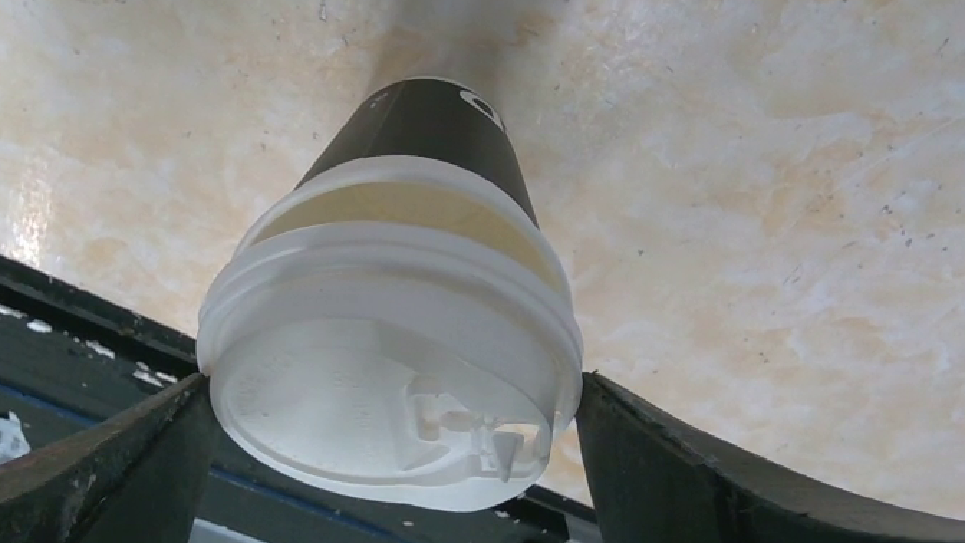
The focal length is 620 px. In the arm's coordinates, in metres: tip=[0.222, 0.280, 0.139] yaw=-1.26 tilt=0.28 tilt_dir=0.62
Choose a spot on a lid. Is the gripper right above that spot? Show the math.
Lid: pixel (388, 345)
Where the gripper would land: (396, 384)
Offset right in the image ~ 0.001 m
Offset up in the image ~ 0.028 m
Image right, in the arm's axes = (cos(yaw), sin(yaw)) = (cos(-1.26), sin(-1.26)) = (0.306, -0.952)
Image up, in the arm's axes = (-sin(yaw), cos(yaw)) = (0.952, 0.306)
Move = offset right * image right + offset up * image up = 0.001 * (0.306, -0.952) + 0.028 * (0.952, 0.306) = (0.027, 0.008) m
Goal = tip + move = (0.222, 0.280) + (0.027, 0.008) = (0.249, 0.288) m
Distance to move = sqrt(0.027**2 + 0.008**2) = 0.028 m
Lined up (within 0.02 m)? 0.028 >= 0.02, so no
